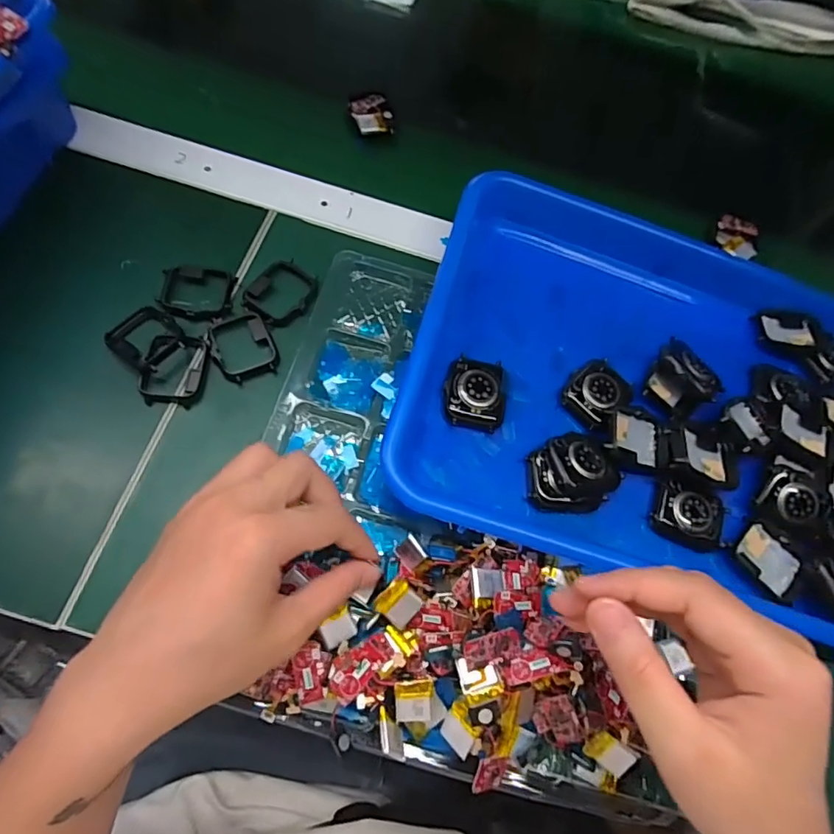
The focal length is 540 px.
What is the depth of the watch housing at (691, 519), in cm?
31.4
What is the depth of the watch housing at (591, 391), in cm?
33.0
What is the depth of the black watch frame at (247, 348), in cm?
33.9
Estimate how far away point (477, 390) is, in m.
0.310
